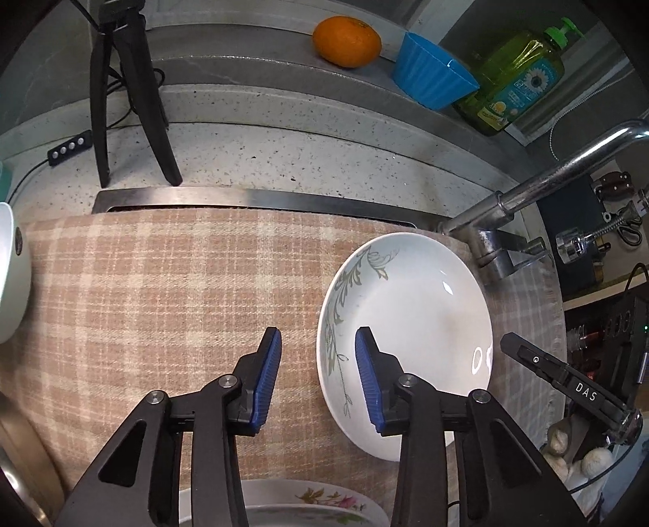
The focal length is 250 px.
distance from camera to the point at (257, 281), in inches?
6.6 inches
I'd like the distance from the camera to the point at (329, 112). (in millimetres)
242 millimetres
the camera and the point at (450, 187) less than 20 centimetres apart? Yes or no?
no
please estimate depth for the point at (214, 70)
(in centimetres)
17.5 centimetres
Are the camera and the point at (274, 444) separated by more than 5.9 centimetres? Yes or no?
yes
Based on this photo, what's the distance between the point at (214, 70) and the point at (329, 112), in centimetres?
13.7 centimetres
